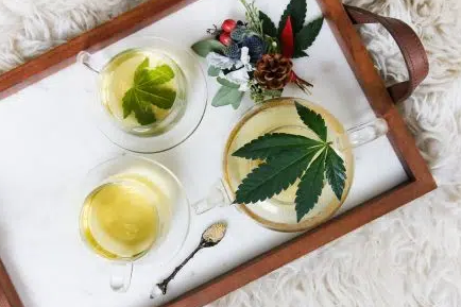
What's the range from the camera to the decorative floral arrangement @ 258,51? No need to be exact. Approximately 120 centimetres
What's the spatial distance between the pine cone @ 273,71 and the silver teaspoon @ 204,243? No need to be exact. Approximately 22 centimetres
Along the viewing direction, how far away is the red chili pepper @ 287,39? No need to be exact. Approximately 123 centimetres
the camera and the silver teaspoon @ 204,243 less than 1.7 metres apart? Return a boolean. True
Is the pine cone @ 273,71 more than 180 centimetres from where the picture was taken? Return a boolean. False
